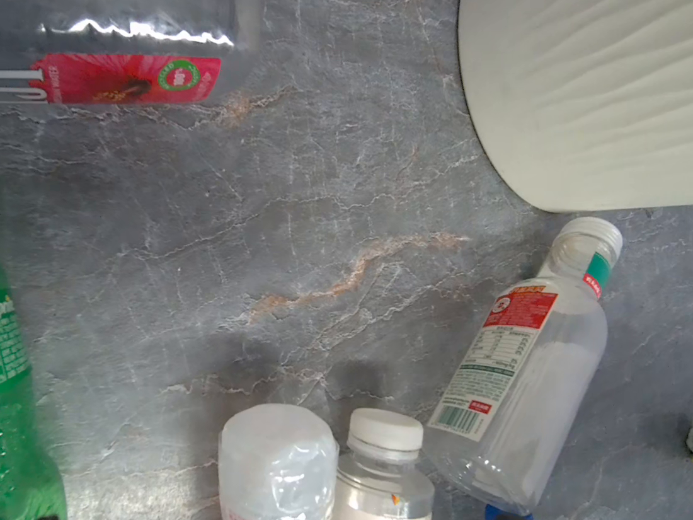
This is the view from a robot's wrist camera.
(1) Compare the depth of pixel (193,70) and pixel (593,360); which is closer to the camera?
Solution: pixel (193,70)
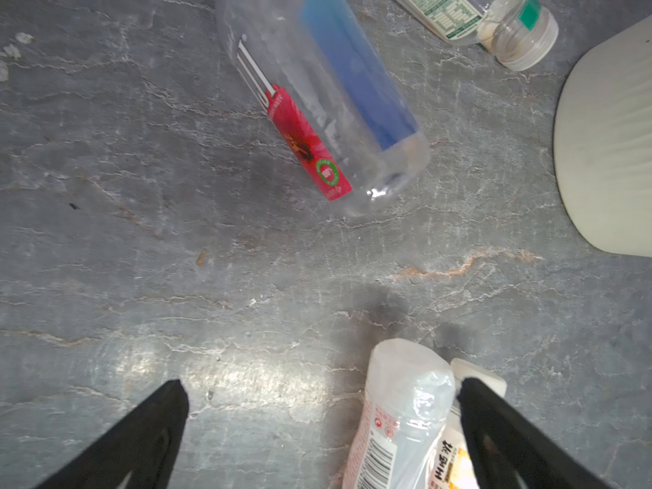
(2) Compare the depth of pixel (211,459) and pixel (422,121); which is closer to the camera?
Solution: pixel (211,459)
